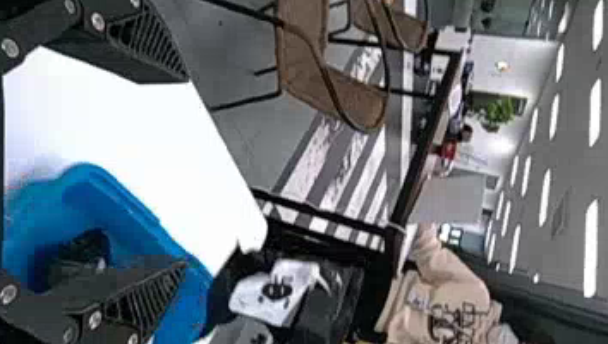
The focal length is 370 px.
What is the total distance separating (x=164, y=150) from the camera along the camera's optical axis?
48.8cm

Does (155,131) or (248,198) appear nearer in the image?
(155,131)

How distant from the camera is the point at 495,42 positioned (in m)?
8.509

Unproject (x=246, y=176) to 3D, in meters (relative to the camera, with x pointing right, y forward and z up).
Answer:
(-0.321, 2.106, -0.024)

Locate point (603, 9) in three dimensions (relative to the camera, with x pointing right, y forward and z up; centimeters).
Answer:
(529.9, 631.6, 287.5)

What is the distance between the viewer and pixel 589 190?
15.868 ft

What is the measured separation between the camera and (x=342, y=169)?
3.641m

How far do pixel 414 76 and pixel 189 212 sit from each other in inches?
229.27

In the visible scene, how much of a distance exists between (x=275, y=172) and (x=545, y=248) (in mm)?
5500

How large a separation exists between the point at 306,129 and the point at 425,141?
1246 mm

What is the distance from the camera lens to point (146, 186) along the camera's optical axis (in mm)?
475

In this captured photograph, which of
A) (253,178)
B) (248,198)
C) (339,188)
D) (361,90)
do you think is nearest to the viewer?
(248,198)

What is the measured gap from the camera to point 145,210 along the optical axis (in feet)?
1.232

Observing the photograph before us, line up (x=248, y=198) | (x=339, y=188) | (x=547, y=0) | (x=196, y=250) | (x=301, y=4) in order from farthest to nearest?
(x=547, y=0) → (x=339, y=188) → (x=301, y=4) → (x=248, y=198) → (x=196, y=250)

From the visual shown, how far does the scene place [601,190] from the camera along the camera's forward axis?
4455 millimetres

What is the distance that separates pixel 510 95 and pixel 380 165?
5.463m

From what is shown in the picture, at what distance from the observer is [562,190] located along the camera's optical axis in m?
5.879

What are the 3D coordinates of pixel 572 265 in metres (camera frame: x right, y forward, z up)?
(3.626, 4.849, -1.266)

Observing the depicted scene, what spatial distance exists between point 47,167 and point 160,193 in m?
0.154

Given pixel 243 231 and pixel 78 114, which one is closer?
pixel 78 114

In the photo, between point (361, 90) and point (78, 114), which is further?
point (361, 90)

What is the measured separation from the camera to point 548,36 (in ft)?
27.506

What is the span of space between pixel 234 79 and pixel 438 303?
142.2 centimetres
